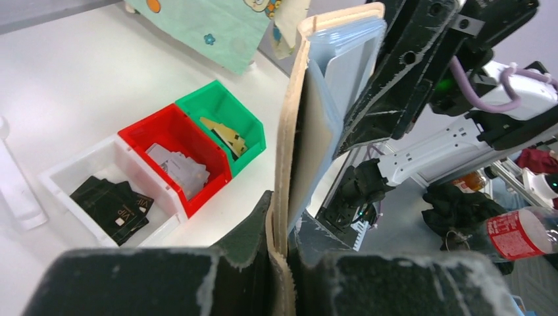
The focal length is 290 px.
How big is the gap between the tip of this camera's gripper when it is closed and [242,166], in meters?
0.453

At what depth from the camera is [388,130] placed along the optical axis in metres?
0.226

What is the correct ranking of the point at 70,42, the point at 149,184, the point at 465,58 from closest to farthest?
the point at 465,58
the point at 149,184
the point at 70,42

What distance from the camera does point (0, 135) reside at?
0.434m

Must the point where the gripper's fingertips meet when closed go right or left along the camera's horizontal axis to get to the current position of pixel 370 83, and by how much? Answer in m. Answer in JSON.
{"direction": "right", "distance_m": 0.058}

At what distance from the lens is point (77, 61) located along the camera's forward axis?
1.872 feet

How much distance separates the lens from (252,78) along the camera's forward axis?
0.790 m

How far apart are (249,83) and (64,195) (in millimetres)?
509

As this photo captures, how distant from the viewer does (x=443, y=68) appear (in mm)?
208

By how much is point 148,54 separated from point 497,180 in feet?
4.671

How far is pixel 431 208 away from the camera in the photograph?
88.1cm

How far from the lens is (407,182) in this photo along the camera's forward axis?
88.8 centimetres

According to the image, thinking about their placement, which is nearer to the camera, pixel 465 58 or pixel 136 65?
pixel 465 58

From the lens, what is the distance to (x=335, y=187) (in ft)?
2.390

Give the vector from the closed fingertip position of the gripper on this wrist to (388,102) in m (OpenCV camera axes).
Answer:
(0.080, -0.061, 0.063)

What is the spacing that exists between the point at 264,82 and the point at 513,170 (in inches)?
49.43

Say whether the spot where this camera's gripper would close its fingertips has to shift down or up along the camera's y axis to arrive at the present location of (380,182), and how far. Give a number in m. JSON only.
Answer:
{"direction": "down", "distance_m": 0.032}

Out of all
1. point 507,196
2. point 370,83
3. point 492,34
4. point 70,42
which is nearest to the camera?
point 370,83

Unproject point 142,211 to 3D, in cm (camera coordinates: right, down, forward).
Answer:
(-24.0, 9.0, 48.0)

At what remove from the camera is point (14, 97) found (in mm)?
484

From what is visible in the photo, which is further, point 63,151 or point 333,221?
point 333,221

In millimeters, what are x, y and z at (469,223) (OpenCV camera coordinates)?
(535, 186, 812)

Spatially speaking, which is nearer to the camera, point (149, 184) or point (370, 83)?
point (370, 83)

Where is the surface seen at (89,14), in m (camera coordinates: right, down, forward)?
(-0.440, -0.327, 0.639)

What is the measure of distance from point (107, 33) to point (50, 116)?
0.816 ft

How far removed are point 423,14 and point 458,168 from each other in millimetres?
820
